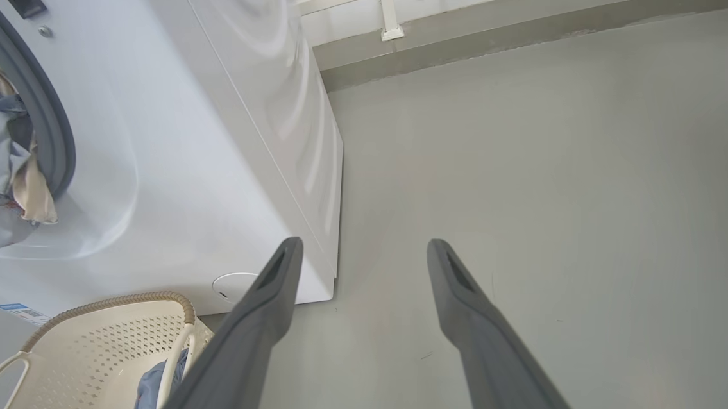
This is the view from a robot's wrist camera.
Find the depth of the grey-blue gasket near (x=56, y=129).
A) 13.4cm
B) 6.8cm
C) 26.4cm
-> C
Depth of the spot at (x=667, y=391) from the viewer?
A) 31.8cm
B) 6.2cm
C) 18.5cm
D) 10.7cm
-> A
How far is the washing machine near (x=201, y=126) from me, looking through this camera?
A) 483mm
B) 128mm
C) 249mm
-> C
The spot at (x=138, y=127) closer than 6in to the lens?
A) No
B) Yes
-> A
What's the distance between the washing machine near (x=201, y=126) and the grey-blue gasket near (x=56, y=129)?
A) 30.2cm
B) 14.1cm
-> B
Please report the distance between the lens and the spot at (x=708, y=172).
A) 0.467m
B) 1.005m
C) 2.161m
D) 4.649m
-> A
